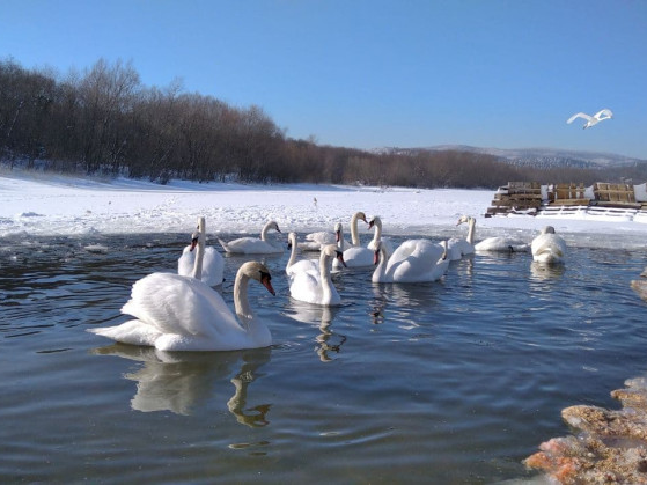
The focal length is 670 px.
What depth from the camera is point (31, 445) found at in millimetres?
3685

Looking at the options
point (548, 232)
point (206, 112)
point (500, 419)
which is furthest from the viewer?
point (206, 112)

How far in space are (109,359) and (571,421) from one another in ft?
11.5

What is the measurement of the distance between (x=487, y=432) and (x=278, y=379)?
1634 millimetres

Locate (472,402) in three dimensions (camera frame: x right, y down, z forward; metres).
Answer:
(1.02, 1.09, 4.61)

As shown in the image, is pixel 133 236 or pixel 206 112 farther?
pixel 206 112

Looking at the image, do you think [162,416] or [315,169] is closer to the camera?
[162,416]

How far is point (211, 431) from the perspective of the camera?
3999 mm

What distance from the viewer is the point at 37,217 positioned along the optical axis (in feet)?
57.2

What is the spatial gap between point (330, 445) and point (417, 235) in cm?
1362

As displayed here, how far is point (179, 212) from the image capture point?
21.0 m

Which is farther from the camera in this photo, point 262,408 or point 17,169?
point 17,169

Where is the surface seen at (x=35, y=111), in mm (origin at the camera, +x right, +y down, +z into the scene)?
(-19573, -8886, 44628)

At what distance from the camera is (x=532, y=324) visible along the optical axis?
7.05 metres

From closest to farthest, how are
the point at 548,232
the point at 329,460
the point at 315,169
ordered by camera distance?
the point at 329,460, the point at 548,232, the point at 315,169

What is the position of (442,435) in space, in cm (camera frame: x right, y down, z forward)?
(71, 115, 402)

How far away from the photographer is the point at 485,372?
531 cm

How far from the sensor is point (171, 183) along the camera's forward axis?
152 feet

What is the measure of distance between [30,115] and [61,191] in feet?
63.7

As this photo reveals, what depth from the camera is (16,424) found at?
398 centimetres

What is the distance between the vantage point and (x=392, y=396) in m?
4.66

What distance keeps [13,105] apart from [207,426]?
4591 centimetres

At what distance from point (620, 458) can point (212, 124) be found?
2209 inches
